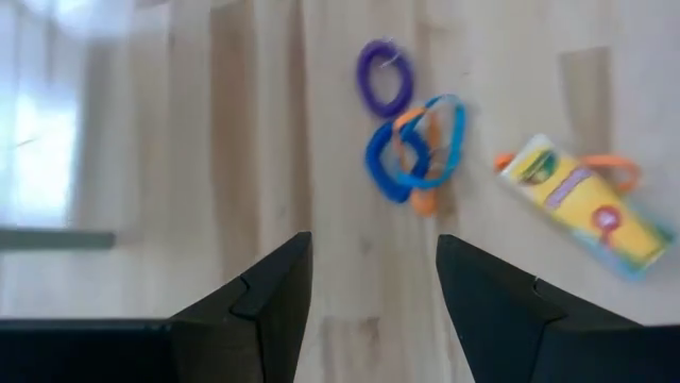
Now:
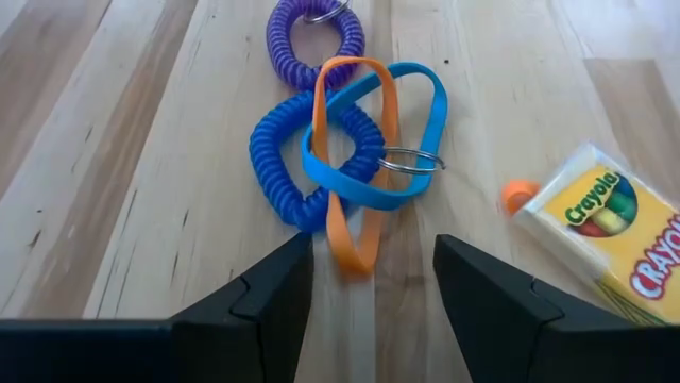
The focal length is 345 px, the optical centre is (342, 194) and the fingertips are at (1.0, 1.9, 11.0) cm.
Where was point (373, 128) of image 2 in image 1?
[425, 143]
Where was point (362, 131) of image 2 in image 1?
[420, 145]
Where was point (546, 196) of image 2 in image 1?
[513, 165]
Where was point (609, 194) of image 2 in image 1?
[544, 161]
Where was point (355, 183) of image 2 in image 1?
[419, 180]
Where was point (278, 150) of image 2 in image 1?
[378, 158]
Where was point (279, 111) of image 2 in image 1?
[375, 140]
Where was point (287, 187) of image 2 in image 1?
[387, 182]
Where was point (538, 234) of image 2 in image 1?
[506, 186]
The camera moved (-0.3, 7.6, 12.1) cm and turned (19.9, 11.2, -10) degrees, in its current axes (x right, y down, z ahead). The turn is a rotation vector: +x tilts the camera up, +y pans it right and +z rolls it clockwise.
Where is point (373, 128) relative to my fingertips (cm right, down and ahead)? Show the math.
Match in image 1: (425, 143)
Lens distortion: small
Corrected for the turn = (425, 143) rotated by (-19.9, -11.2, 10) degrees = (353, 273)
Disparity in y = 273 - 128 = 145 px
Pixels from centre = 273 - 194 = 79 px
Depth = (focal length * move down - pixels from centre * move ahead) / disparity = (345 * 7.6 - 79 * 12.1) / 145 = (2622 - 955.9) / 145 = 1666.1 / 145 = 11.5 cm
Right of the camera = (x - centre x) * depth / focal length = (373 - 342) * 11.5 / 345 = 1.0 cm
Down from the camera = (y - centre y) * depth / focal length = (128 - 194) * 11.5 / 345 = -2.2 cm
Offset = (right, down, depth) - fingertips = (1.0, -2.2, 11.5) - (1.0, 1.9, 11.0) = (0.0, -4.1, 0.5) cm
Between the fingers? no
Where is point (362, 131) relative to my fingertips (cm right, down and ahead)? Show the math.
Match in image 1: (420, 145)
Lens distortion: small
Corrected for the turn = (420, 145) rotated by (-19.9, -11.2, 10) degrees = (348, 274)
Disparity in y = 274 - 131 = 143 px
Pixels from centre = 274 - 194 = 80 px
Depth = (focal length * move down - pixels from centre * move ahead) / disparity = (345 * 7.6 - 80 * 12.1) / 143 = (2622 - 968) / 143 = 1654 / 143 = 11.6 cm
Right of the camera = (x - centre x) * depth / focal length = (362 - 342) * 11.6 / 345 = 0.7 cm
Down from the camera = (y - centre y) * depth / focal length = (131 - 194) * 11.6 / 345 = -2.1 cm
Offset = (right, down, depth) - fingertips = (0.7, -2.1, 11.6) - (1.0, 1.9, 11.0) = (-0.3, -4.0, 0.6) cm
Between the fingers? no
